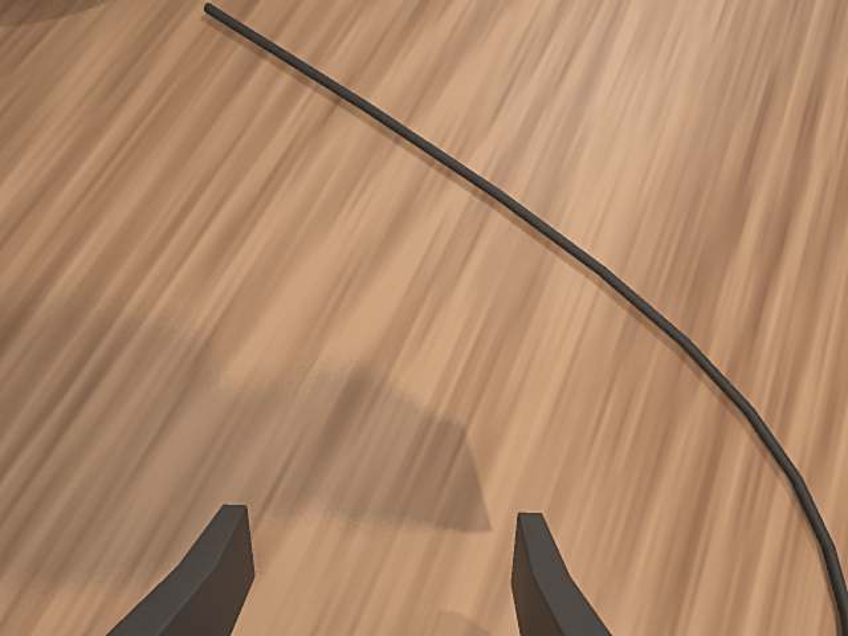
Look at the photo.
> Are the jaws nearer the spot at (351, 366) or the spot at (623, 595)?
[A] the spot at (623, 595)
[B] the spot at (351, 366)
[B] the spot at (351, 366)
> Distance between end-effector fingertips and the spot at (636, 363)?
[A] 9.5 centimeters
[B] 18.3 centimeters
[A] 9.5 centimeters
